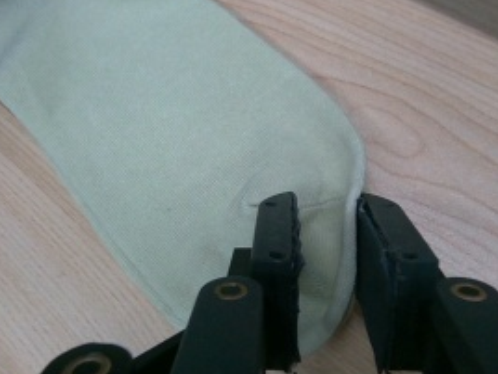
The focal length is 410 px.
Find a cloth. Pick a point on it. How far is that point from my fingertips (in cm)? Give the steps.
Where the fingertips would meet: at (323, 224), depth: about 11.2 cm
Cloth: at (183, 125), depth: about 11.9 cm
Ahead = object depth - fingertip depth = 11.9 - 11.2 = 0.7 cm
Right of the fingertips: about -4.1 cm
Down from the fingertips: about -2.9 cm
Straight-line distance = sqrt(ahead^2 + right^2 + down^2) = sqrt(0.7^2 + (-4.1)^2 + (-2.9)^2) = 5.1 cm
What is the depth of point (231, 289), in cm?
6.9
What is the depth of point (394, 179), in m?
0.118
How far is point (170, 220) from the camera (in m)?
0.108
